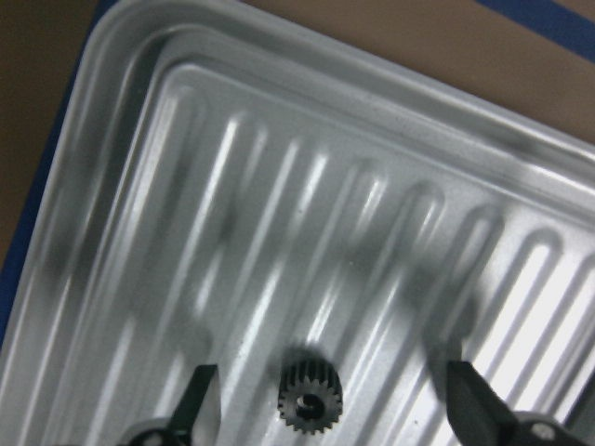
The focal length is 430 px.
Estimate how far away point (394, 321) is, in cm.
14.4
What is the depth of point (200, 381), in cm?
13.6
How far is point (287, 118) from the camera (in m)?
0.135
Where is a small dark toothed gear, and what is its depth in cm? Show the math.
Location: (310, 392)
Edges: (279, 397), (341, 397)
Size in pixels = 341 - 279 = 62 px
Physical size ~ 2.0 cm
Depth = focal length * physical size / size in pixels = 430 * 2.0 / 62 = 13.9 cm
